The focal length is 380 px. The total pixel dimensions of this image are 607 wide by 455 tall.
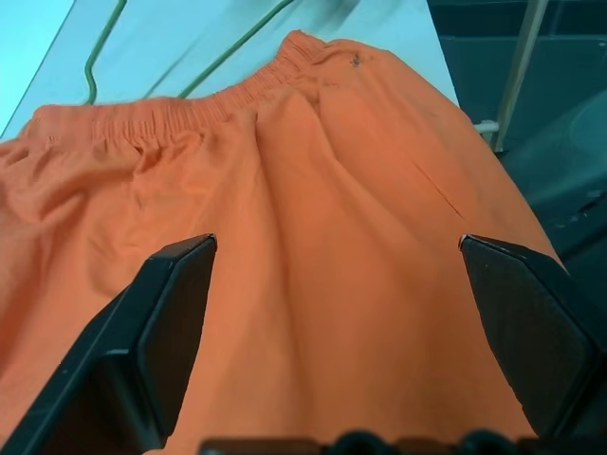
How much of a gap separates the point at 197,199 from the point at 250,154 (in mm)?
39

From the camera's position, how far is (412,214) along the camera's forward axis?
18.3cm

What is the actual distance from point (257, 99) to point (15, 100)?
0.29 meters

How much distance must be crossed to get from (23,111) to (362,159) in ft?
1.13

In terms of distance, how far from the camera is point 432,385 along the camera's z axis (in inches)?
5.64

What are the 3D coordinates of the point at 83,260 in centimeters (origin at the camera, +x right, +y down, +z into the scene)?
(-12.3, 1.7, 21.1)

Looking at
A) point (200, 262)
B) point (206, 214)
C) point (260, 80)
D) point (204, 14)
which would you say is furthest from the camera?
point (204, 14)

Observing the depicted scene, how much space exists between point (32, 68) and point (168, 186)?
0.30 metres

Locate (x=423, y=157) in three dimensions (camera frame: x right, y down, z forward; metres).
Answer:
(0.064, -0.038, 0.197)

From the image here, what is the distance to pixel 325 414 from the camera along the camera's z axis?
0.486 feet

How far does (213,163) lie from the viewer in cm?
21.8

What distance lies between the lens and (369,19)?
0.29 metres

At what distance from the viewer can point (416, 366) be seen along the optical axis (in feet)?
0.49

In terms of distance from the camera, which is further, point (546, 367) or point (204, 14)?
point (204, 14)

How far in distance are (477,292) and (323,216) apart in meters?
0.10

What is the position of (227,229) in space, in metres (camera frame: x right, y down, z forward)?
(-0.037, 0.000, 0.188)

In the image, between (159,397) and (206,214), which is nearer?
(159,397)

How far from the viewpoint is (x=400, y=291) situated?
16.6 cm

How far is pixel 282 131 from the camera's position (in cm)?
22.3

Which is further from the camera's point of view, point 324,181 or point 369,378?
point 324,181

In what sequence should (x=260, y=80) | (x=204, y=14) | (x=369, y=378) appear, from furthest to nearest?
(x=204, y=14), (x=260, y=80), (x=369, y=378)

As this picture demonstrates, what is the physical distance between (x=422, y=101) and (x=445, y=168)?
0.05m

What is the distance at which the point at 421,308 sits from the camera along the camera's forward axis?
161 millimetres
